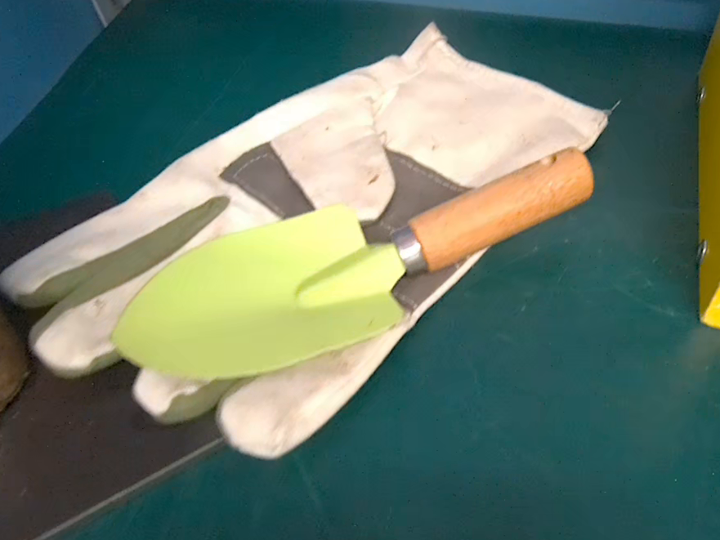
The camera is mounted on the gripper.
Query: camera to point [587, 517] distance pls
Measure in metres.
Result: 0.163
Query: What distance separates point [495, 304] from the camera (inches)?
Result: 8.8
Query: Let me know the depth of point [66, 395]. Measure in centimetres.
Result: 21.9
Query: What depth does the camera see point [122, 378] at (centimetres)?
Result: 22.0
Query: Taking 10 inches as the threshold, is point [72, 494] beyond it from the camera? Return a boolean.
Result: false
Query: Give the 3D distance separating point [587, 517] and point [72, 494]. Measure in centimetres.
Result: 16.5
